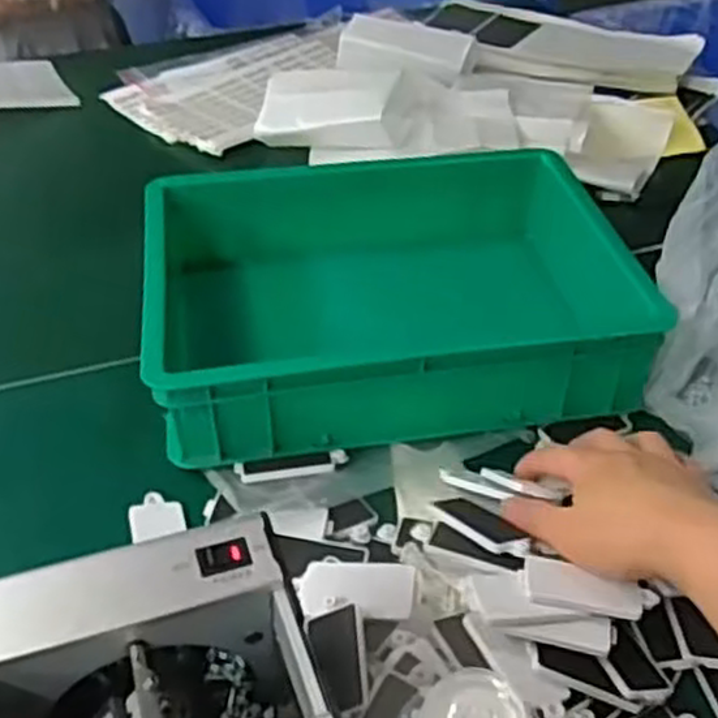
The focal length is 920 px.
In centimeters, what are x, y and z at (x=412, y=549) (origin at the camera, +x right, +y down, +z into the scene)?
(3.0, 10.5, 50.7)

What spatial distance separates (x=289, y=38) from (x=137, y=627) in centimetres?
87.8

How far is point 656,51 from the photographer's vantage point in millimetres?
971

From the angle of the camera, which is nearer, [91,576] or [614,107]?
[91,576]

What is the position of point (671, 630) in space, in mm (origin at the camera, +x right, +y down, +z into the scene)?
(167, 145, 485)

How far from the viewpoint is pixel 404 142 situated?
0.855 metres

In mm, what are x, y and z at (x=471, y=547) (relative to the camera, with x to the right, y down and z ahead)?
(62, 105, 506)

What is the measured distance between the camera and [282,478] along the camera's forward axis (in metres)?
0.583

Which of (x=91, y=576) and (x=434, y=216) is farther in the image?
(x=434, y=216)

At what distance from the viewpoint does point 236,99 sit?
0.941 meters

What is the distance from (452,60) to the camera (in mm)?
973

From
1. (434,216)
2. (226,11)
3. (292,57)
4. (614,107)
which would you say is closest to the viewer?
(434,216)

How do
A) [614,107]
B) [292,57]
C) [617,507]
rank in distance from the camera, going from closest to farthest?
[617,507] < [614,107] < [292,57]

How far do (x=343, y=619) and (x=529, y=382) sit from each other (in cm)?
21.5

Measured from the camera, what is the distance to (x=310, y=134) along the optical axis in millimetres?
893

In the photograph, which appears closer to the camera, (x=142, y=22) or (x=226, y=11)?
(x=142, y=22)

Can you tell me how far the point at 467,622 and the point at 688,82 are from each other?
72.0 cm

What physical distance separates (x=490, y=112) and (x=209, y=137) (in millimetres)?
272

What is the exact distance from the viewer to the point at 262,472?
1.914 feet

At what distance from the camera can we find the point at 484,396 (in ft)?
1.995

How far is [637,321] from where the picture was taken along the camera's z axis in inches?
23.38

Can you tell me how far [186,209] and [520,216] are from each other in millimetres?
277

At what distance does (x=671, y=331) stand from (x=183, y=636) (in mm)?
388
